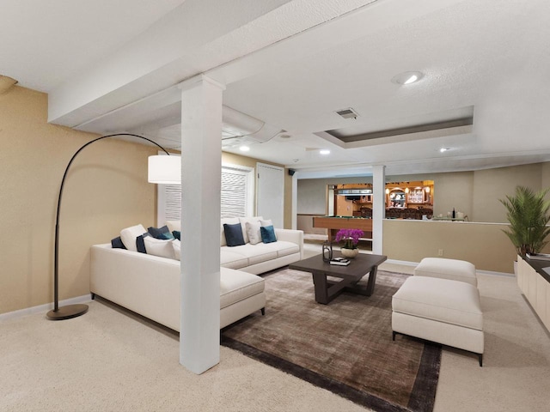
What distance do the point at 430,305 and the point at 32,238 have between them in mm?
4185

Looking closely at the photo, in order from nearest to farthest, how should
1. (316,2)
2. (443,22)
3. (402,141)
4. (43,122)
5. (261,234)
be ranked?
(316,2) → (443,22) → (43,122) → (402,141) → (261,234)

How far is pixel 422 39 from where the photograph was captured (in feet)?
5.94

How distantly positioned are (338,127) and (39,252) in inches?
158

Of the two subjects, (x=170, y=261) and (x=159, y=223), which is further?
(x=159, y=223)

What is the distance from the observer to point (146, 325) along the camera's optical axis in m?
2.81

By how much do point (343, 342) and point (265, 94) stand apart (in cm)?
248

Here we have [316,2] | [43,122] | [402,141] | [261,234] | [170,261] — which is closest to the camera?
[316,2]

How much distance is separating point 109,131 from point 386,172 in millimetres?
6355

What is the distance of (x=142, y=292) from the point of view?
2.81 meters

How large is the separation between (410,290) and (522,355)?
982mm

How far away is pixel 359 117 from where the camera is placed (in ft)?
11.1

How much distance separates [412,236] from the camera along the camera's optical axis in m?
5.95

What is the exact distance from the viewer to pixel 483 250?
514cm

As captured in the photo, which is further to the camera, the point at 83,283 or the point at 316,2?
the point at 83,283

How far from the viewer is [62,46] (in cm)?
224

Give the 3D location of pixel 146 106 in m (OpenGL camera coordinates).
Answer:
(-1.23, 0.95, -2.63)

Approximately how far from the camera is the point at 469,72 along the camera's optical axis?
7.27ft

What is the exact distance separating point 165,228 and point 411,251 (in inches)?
197

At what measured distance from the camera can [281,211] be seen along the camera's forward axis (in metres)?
7.28

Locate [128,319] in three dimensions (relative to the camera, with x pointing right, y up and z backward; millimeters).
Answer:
(-1579, -1227, -2949)

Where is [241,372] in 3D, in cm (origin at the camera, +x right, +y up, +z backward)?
(-25, -124, -203)

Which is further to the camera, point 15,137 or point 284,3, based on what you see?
point 15,137
